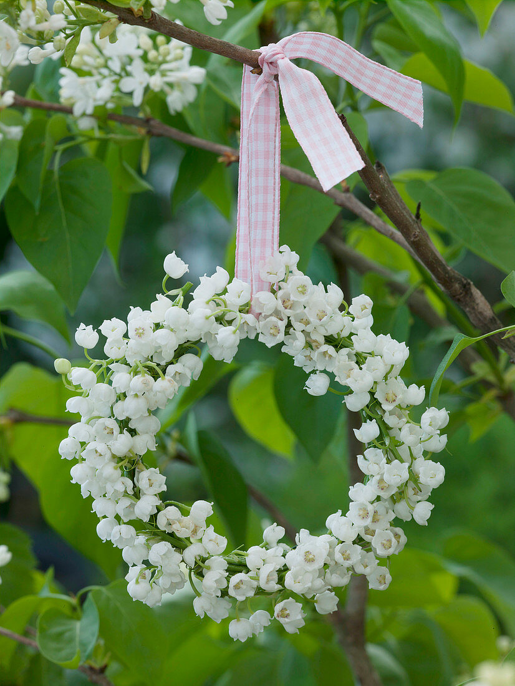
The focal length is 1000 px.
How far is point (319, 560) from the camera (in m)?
0.323
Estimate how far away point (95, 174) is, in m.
0.459
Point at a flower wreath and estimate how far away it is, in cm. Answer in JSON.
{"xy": [184, 526], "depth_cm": 32.9}
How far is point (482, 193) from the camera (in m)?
0.448
